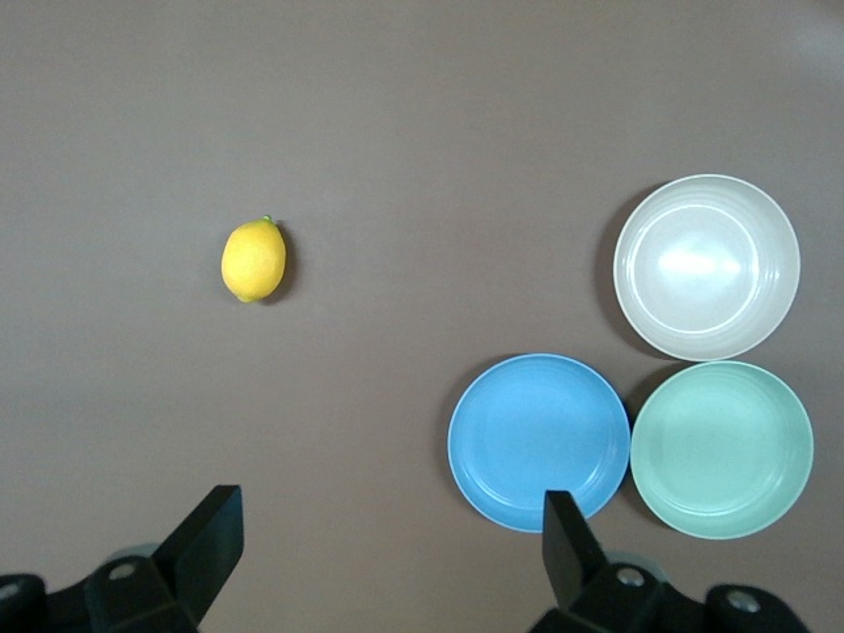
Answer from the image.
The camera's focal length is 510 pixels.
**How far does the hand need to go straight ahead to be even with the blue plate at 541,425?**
398 mm.

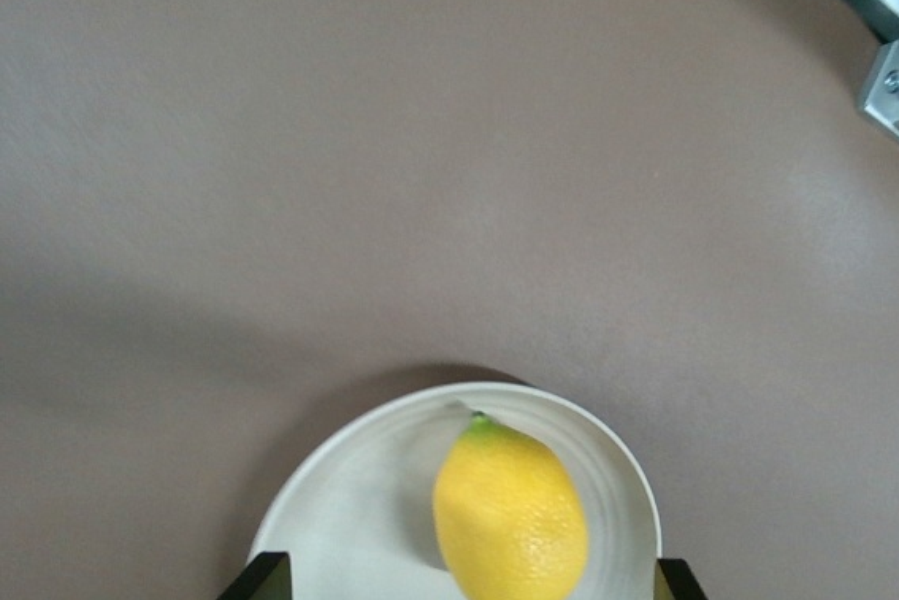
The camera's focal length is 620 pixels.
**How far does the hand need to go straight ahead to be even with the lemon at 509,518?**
78 mm.

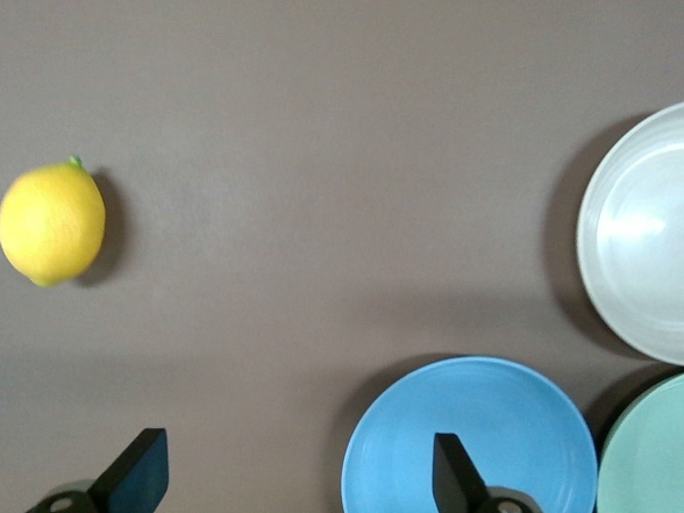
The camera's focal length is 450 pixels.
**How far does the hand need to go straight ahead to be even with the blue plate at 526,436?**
189 mm.

